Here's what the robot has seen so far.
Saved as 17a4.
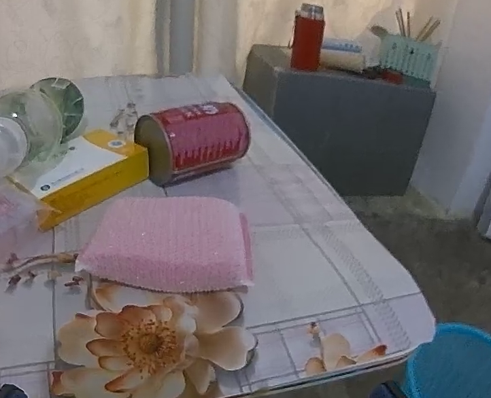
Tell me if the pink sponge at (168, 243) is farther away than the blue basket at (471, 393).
No.
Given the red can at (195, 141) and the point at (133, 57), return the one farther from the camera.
point at (133, 57)
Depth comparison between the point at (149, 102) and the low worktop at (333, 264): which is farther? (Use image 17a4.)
point at (149, 102)
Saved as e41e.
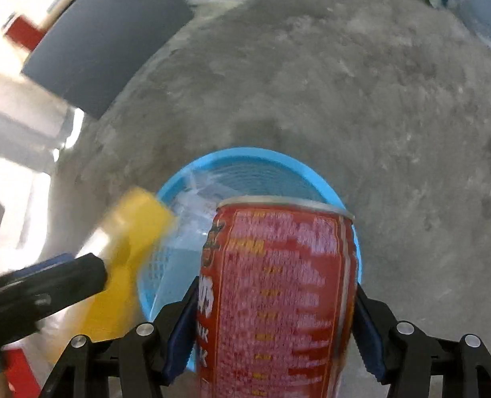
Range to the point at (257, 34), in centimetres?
54.8
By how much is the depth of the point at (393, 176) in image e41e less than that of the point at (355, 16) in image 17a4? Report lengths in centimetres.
95.8
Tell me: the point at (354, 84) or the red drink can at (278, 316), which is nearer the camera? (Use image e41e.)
red drink can at (278, 316)
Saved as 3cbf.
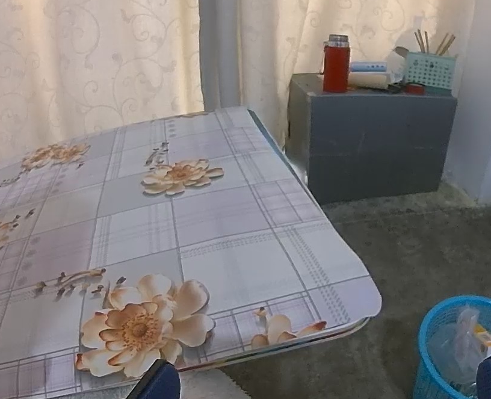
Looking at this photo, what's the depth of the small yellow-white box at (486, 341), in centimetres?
45.6
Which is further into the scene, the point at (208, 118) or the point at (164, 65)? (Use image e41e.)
point at (164, 65)
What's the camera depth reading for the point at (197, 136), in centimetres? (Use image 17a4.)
34.5
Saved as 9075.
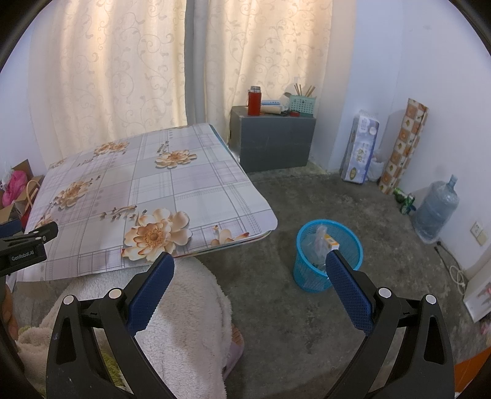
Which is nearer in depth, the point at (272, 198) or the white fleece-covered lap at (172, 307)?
white fleece-covered lap at (172, 307)
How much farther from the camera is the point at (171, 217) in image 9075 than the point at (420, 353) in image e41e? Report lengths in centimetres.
22.6
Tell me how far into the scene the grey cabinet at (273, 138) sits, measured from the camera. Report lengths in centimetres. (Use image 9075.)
113.0
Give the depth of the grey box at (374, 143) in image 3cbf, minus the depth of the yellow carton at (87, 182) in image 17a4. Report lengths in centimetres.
81.6
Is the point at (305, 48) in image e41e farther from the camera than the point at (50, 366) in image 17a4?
Yes.
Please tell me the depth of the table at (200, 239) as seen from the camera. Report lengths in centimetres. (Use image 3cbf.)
34.5
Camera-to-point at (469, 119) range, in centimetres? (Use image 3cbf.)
115.6
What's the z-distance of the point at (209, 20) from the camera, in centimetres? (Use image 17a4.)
107.7
